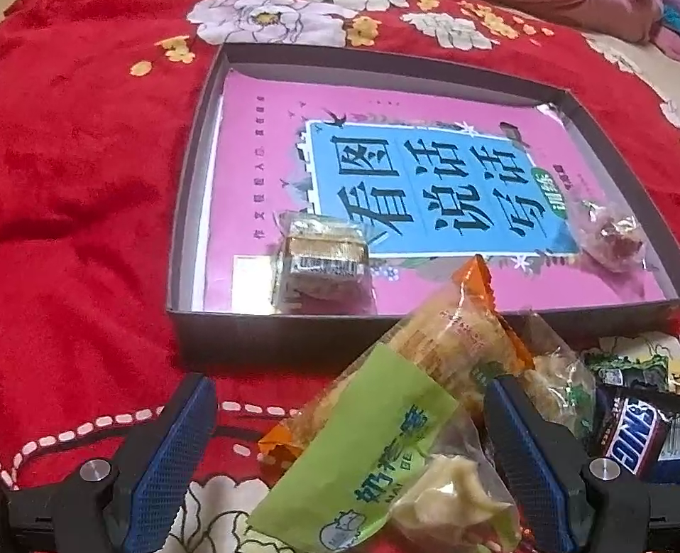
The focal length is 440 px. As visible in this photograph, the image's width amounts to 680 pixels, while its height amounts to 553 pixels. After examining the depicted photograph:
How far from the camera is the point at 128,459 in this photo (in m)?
0.077

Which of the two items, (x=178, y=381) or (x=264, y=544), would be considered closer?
(x=264, y=544)

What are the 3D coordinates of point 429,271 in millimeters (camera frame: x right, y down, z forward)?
(46, -2, 221)

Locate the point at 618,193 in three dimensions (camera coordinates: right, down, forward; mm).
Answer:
(214, -63, 284)

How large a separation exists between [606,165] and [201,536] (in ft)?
1.182

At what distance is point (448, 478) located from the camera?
136 millimetres

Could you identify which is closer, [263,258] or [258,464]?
[258,464]

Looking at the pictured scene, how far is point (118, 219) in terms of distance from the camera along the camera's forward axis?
0.209m

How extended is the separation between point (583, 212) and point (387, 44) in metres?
0.232

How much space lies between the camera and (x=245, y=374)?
6.67 inches

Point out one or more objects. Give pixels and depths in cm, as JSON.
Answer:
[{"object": "green packet", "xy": [364, 460], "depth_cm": 13.0}, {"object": "grey tray", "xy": [192, 219], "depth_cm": 20.3}, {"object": "red flowered blanket", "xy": [8, 205], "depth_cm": 19.6}]

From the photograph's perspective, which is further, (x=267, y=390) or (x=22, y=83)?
(x=22, y=83)

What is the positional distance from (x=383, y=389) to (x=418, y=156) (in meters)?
0.183

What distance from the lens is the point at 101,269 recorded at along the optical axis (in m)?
0.190

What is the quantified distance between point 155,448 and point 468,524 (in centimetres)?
10.4

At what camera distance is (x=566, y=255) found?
246mm

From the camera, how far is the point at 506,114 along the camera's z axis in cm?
33.2

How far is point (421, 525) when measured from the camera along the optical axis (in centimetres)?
12.7
